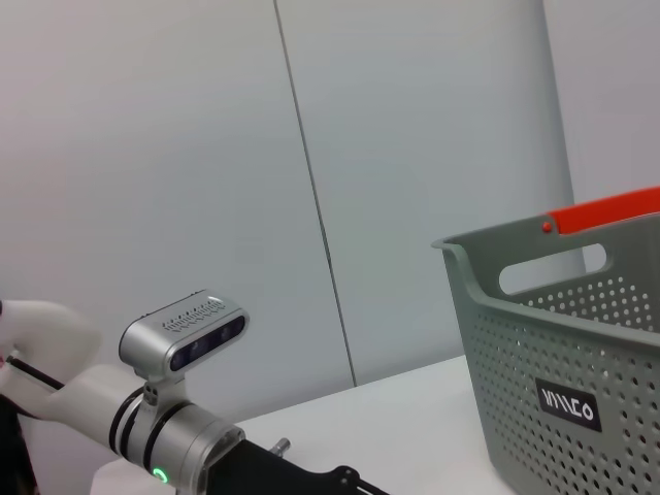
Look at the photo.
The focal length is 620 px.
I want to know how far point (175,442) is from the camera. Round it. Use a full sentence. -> From the viewpoint of this photo, point (175,442) is 16 inches away.
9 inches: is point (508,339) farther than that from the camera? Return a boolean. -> True
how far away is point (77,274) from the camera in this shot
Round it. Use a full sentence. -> From where the picture was taken, point (77,274) is about 30 inches away.
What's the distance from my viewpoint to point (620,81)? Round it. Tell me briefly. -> The depth of point (620,81) is 29 inches.
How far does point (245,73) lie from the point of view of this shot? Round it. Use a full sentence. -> In this image, the depth of point (245,73) is roughly 31 inches.
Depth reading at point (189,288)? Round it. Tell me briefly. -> Looking through the camera, point (189,288) is about 31 inches away.
